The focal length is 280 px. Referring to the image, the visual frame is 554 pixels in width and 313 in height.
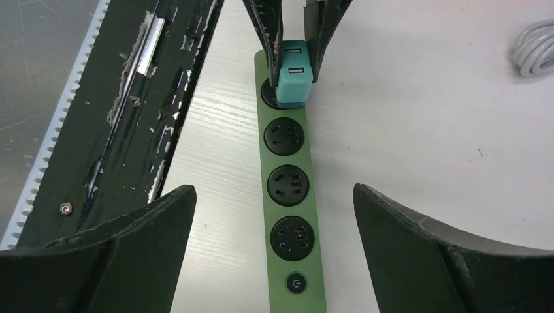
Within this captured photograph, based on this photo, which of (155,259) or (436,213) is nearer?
(155,259)

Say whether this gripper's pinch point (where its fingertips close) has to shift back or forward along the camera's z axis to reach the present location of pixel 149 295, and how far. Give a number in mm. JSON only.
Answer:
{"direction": "back", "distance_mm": 53}

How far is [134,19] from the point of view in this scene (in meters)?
0.312

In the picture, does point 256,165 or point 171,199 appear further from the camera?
point 256,165

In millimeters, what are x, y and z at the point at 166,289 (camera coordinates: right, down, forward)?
(-43, 52, 111)

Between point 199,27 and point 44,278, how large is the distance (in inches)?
12.34

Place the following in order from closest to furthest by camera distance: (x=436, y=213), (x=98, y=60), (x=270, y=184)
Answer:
(x=270, y=184) → (x=436, y=213) → (x=98, y=60)

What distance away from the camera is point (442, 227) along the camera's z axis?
87 mm

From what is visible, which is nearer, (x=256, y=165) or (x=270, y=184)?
(x=270, y=184)

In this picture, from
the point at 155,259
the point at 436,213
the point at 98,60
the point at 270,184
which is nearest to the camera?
the point at 155,259

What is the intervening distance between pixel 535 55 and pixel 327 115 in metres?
0.212

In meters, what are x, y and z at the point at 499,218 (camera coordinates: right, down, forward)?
(0.222, 0.061, 0.278)

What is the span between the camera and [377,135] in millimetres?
293

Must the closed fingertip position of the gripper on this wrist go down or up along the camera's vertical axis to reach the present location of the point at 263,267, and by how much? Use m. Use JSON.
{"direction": "down", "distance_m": 0.087}

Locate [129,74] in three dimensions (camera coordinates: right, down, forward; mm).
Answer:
(-157, -90, 301)

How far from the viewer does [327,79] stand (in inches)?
11.96

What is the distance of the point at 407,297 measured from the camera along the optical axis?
8.8 centimetres

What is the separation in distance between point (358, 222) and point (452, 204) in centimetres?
19.4

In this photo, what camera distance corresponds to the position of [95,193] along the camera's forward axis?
0.911 ft

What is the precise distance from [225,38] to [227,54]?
0.067ft

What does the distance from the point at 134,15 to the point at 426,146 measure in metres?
0.349

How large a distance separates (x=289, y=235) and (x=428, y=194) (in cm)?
15.1

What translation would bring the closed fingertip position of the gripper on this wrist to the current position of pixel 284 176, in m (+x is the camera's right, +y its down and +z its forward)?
(0.009, 0.000, 0.100)

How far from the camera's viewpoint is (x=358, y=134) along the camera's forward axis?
0.293 metres

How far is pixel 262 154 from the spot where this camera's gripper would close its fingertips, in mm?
108

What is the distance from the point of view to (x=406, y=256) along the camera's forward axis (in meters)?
0.089

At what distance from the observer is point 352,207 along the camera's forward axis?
0.279 m
